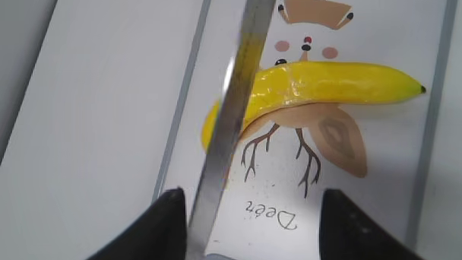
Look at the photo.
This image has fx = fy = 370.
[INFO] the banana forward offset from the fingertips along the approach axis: 18.6cm
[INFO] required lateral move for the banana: Right
